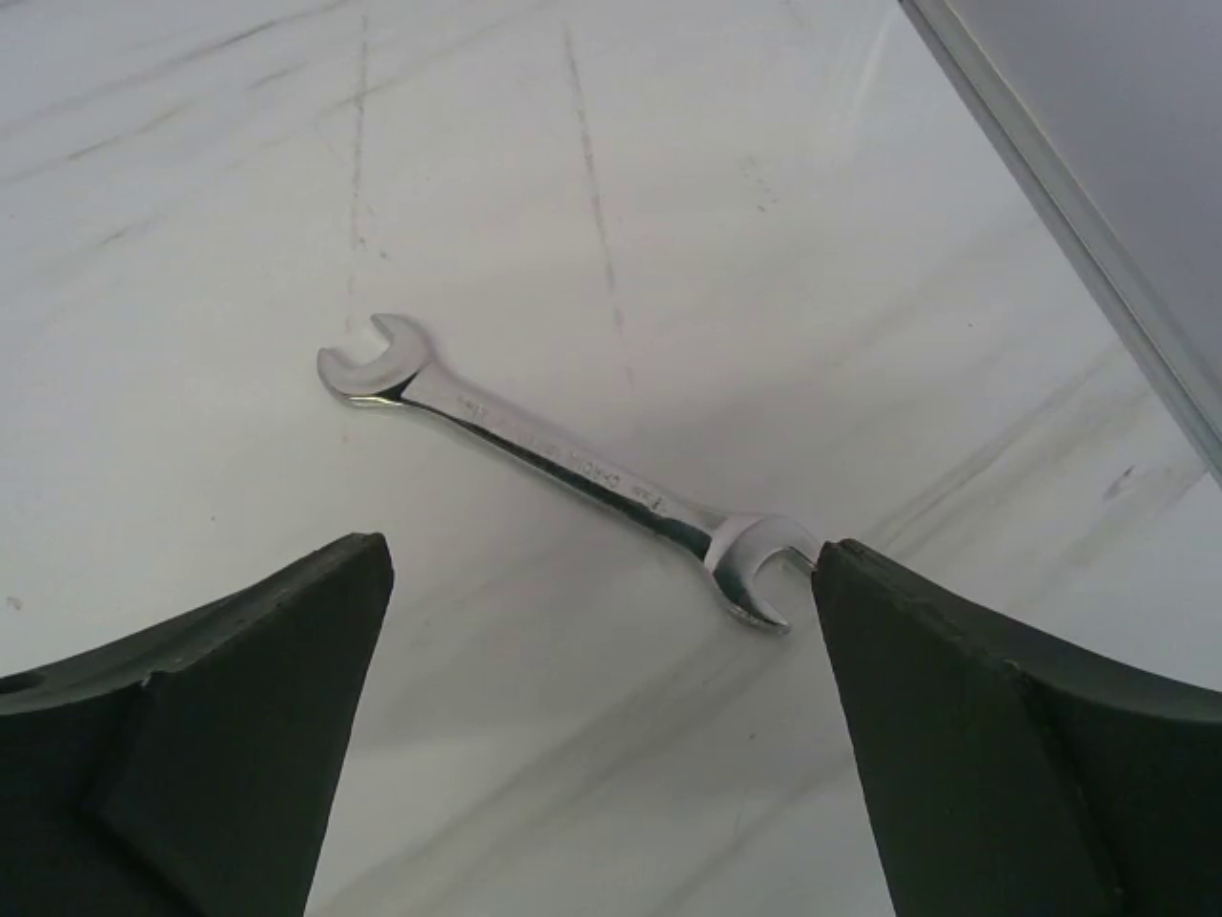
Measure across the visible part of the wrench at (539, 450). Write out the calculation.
Actual size: about 13.8 cm
Edges: (370, 361), (759, 566)
Size in pixels = sqrt((759 - 370)^2 + (566 - 361)^2) = 440 px
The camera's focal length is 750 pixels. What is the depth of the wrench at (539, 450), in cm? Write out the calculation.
Distance from the camera = focal length * actual size / size in pixels = 750 * 13.8 / 440 = 23.5 cm
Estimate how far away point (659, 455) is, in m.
0.232
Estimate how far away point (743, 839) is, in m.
0.180
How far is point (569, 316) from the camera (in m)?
0.260
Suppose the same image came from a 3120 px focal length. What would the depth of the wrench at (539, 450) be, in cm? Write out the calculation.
Distance from the camera = focal length * actual size / size in pixels = 3120 * 13.8 / 440 = 97.9 cm
